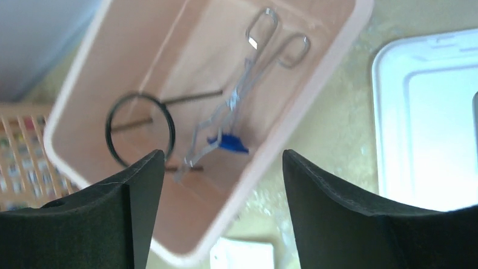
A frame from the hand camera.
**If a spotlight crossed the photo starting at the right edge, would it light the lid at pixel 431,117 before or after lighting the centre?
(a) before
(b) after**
(a)

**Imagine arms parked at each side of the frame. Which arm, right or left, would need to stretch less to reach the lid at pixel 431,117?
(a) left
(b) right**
(b)

